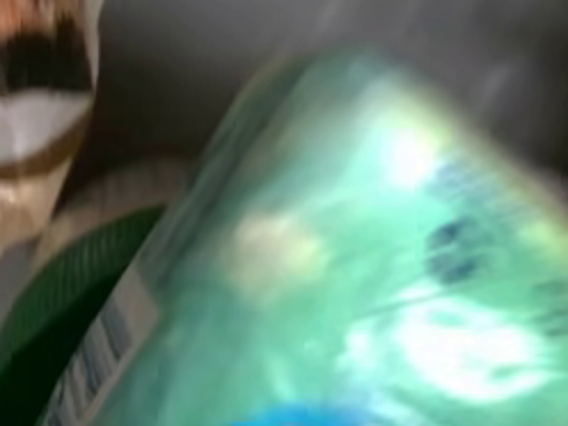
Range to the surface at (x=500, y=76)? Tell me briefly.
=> Roughly 18.0 centimeters from the viewpoint.
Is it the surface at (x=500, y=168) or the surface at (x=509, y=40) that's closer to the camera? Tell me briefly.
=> That would be the surface at (x=500, y=168).
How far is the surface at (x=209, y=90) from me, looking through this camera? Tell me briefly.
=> It's 16.5 centimeters away.
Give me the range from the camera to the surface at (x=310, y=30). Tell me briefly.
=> 16.7 centimeters.
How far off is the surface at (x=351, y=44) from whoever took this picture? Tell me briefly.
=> Around 17.0 centimeters.
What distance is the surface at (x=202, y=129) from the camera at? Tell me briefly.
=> 16.6 centimeters from the camera.
